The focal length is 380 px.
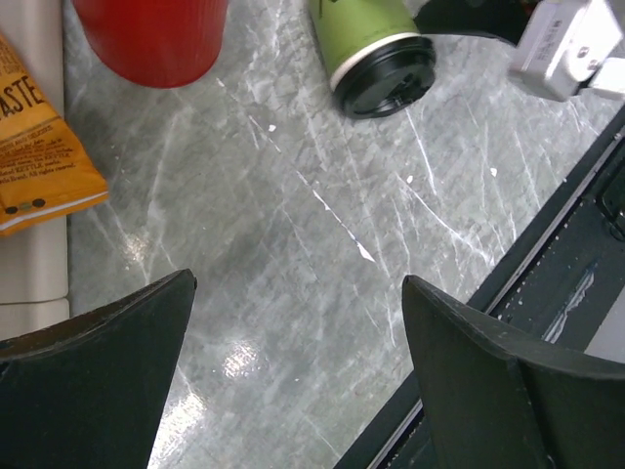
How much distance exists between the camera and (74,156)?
0.750 feet

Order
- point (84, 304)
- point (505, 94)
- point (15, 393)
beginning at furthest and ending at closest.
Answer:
point (505, 94)
point (84, 304)
point (15, 393)

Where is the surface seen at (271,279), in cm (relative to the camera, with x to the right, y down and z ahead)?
(-3.3, 3.7, 32.6)

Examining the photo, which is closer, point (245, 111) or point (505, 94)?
point (245, 111)

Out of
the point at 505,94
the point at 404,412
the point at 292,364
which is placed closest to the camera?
the point at 292,364

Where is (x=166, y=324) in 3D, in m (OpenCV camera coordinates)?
(-0.047, 0.028, 0.123)

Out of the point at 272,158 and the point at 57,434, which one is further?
the point at 272,158

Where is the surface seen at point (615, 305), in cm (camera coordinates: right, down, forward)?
(36.4, 8.2, 45.2)

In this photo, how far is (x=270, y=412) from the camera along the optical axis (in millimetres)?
319

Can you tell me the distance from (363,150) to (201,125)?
0.15 meters

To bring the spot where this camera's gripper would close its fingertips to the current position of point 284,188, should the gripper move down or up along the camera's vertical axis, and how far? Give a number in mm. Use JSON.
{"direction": "up", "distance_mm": 60}

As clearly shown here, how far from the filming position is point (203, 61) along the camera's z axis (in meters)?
0.30

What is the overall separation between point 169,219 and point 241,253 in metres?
0.06

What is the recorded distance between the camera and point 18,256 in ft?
0.79

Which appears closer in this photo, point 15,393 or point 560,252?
point 15,393

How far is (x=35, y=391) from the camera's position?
6.5 cm

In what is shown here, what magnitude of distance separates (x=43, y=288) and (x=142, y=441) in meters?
0.19

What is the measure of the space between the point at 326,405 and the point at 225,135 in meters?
0.25

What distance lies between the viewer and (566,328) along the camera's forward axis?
16.68 inches

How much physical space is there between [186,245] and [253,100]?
0.14 m

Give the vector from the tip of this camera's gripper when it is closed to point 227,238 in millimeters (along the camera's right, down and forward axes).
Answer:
(-64, -16, 167)

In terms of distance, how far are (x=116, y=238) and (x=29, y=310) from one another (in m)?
0.07

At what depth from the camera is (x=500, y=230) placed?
1.339 ft

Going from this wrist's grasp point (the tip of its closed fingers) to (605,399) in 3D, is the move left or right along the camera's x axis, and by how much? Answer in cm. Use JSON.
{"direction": "right", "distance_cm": 4.3}

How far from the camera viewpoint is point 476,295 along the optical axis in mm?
394

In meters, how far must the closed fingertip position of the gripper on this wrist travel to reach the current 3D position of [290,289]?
0.18

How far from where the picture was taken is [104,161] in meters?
0.29
